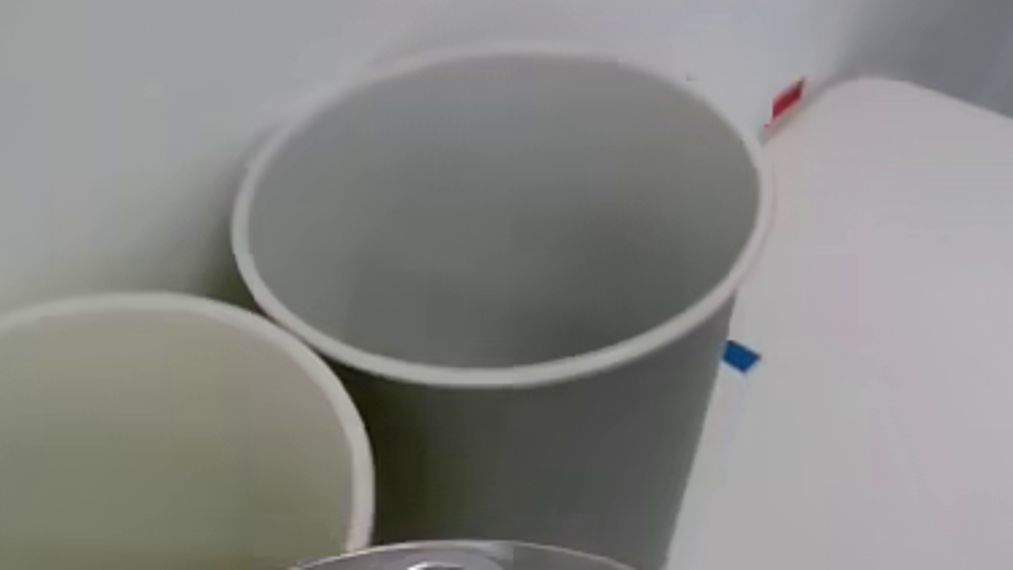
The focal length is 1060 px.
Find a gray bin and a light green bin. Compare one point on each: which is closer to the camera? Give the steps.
Gray bin: at (511, 279), depth ≈ 54.5 cm
Light green bin: at (66, 563), depth ≈ 45.6 cm
Depths: 45.6 < 54.5
Closer: light green bin
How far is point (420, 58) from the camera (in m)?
0.47
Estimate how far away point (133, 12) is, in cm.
37.6
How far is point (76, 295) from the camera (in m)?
0.42
